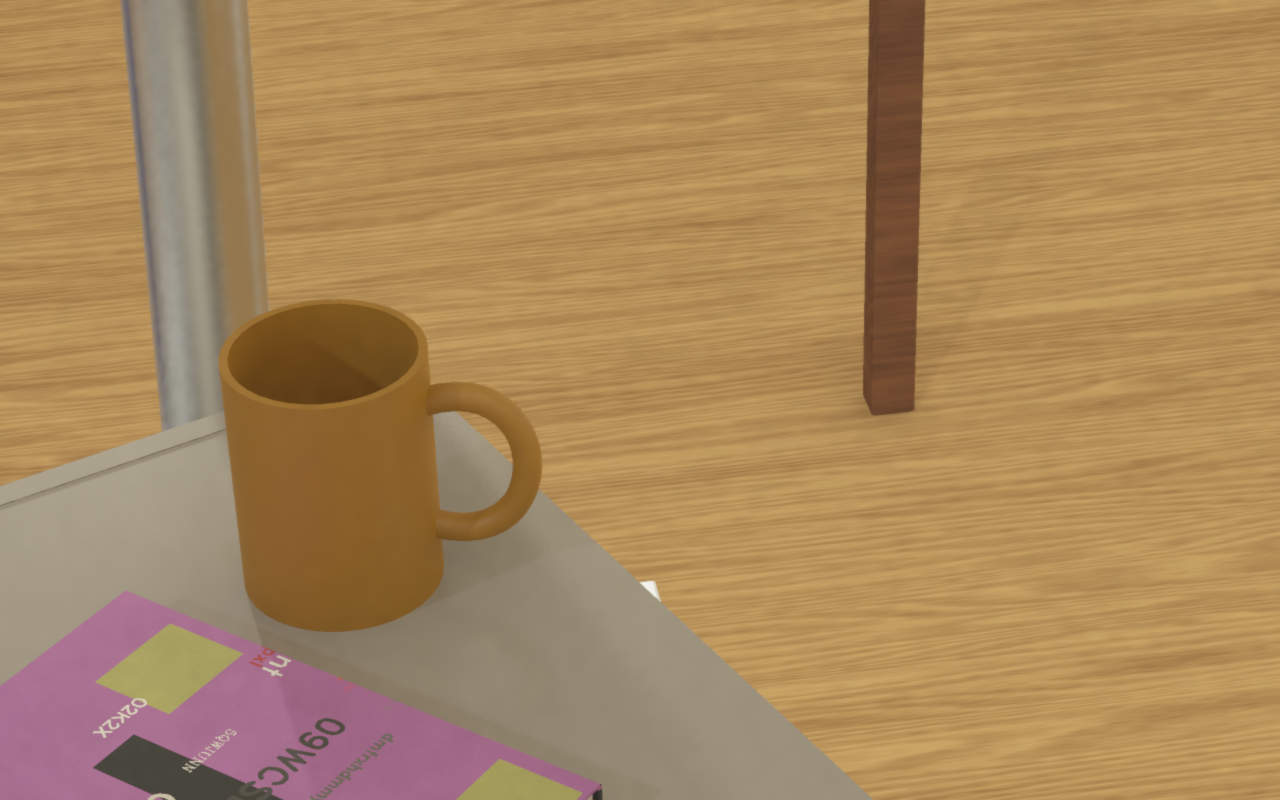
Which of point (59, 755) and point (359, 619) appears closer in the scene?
point (59, 755)

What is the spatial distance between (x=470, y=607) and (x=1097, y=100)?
3409 mm

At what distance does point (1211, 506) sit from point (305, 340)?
256.4cm

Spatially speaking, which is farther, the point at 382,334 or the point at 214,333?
the point at 214,333

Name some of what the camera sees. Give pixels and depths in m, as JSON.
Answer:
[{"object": "mug", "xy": [350, 464], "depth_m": 0.994}]

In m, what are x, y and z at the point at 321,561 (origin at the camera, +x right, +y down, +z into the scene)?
(-0.106, 0.054, 1.014)

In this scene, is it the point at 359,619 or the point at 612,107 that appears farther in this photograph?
the point at 612,107

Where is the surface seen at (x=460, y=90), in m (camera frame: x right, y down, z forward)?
(-0.260, -0.448, 4.415)

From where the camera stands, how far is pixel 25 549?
1075 millimetres

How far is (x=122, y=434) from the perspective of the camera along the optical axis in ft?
12.04

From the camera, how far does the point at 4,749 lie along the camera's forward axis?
0.96 m

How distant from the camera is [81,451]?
143.36 inches

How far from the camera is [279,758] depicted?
95.3 cm

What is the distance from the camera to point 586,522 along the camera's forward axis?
349.0 cm

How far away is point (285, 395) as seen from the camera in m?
1.05

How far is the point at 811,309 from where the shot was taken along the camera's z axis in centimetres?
387.4

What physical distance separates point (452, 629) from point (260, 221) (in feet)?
1.06

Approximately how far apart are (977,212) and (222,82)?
2.90m
